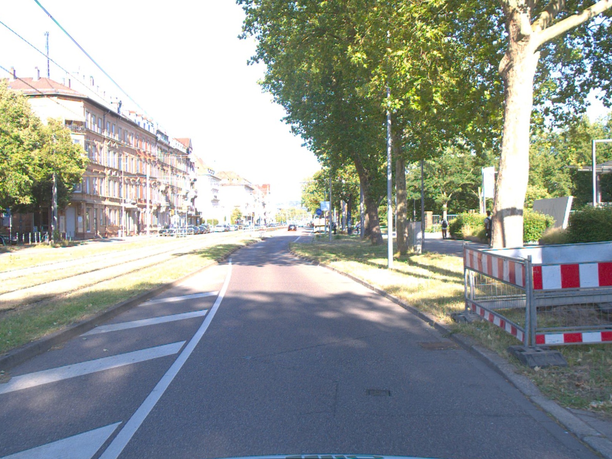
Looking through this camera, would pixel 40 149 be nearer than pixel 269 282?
No

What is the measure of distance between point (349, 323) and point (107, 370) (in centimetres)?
460

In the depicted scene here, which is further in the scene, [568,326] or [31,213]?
[31,213]

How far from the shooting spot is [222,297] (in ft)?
47.3

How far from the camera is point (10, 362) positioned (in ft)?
21.9

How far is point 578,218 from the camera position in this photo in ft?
76.6

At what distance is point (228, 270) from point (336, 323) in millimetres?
14620

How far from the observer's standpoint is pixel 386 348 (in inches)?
321

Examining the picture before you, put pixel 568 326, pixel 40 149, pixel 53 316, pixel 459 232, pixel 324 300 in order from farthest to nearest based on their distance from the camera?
pixel 40 149
pixel 459 232
pixel 324 300
pixel 53 316
pixel 568 326

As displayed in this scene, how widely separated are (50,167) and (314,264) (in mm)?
36445

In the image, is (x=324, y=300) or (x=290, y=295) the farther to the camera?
(x=290, y=295)

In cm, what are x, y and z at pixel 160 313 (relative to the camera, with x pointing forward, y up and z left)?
(1158, -151, 273)

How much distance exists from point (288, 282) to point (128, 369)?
11.7 m

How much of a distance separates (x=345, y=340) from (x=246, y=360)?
1837mm

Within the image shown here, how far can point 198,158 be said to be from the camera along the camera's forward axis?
56.7 meters

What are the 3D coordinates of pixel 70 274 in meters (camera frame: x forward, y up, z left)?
(20.40, -1.43, 7.79)

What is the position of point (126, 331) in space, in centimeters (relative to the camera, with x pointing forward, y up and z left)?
(947, -149, 275)

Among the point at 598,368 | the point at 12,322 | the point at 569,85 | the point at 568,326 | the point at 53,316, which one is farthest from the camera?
the point at 569,85

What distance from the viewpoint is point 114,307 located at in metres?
11.4

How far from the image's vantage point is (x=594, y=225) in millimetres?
22263

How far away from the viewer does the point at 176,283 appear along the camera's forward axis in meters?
17.1

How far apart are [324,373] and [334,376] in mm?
138

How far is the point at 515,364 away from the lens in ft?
21.8
